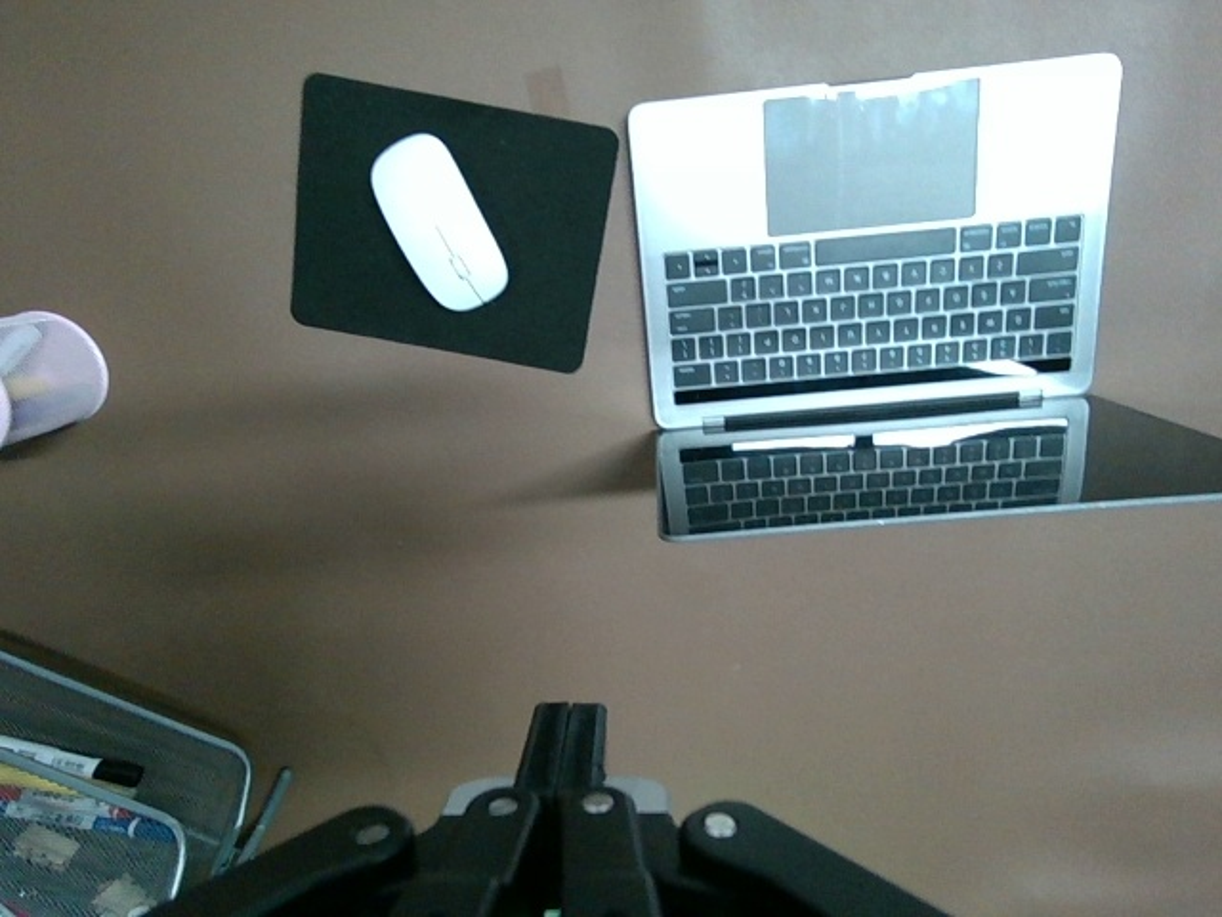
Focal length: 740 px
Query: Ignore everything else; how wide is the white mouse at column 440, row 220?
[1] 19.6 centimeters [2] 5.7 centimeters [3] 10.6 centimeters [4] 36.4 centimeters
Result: 2
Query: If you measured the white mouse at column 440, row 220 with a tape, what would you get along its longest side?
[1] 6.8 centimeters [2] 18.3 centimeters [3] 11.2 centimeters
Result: 3
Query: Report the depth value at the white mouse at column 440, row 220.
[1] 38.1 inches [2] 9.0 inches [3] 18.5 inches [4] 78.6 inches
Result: 3
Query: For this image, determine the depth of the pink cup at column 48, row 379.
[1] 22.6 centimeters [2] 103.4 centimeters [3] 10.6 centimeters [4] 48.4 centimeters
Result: 4
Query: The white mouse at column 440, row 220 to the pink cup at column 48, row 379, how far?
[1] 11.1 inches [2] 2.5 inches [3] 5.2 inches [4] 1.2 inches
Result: 1
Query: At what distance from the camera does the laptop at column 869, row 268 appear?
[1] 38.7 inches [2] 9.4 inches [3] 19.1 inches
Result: 3
